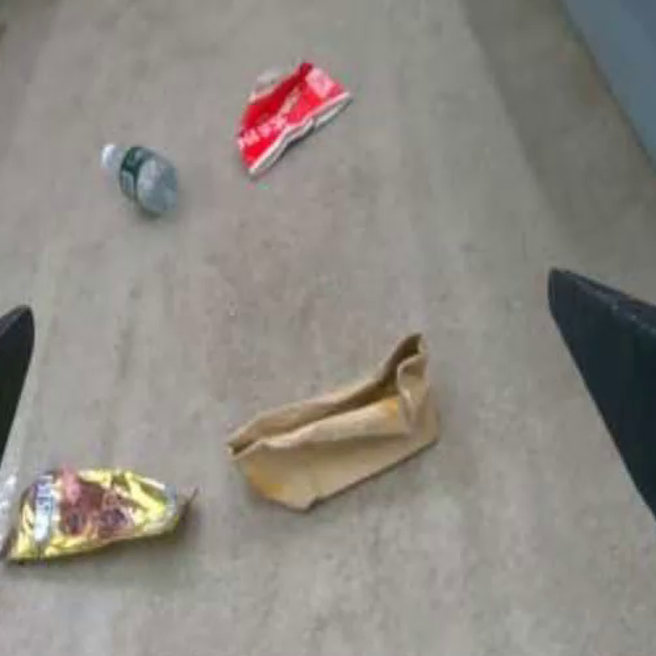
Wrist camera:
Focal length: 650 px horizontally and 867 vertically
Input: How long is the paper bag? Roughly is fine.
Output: 168 millimeters
